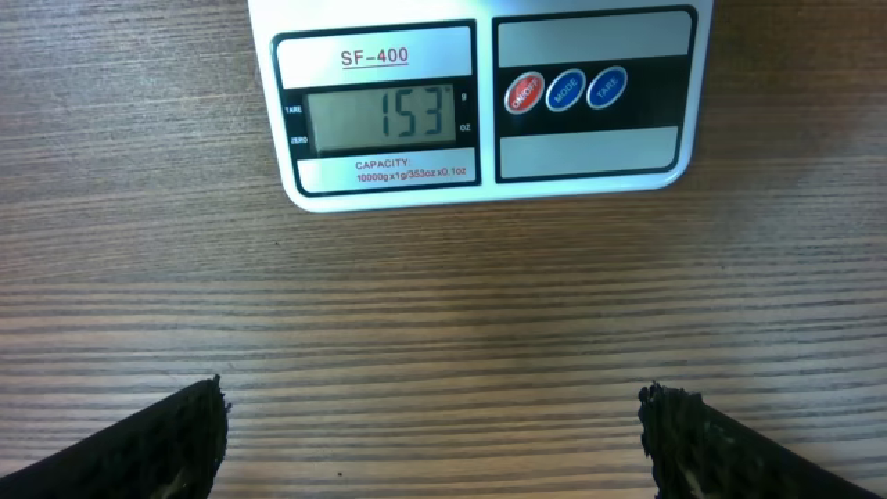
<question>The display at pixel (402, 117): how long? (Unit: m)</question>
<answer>0.050 m</answer>
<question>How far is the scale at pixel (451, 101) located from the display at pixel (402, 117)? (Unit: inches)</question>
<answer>0.7 in</answer>
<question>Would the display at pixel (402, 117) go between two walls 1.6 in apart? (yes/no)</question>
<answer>yes</answer>
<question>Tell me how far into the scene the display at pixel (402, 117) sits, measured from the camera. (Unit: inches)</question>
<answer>6.2 in</answer>
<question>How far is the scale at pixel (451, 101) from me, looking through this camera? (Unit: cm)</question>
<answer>15.6 cm</answer>
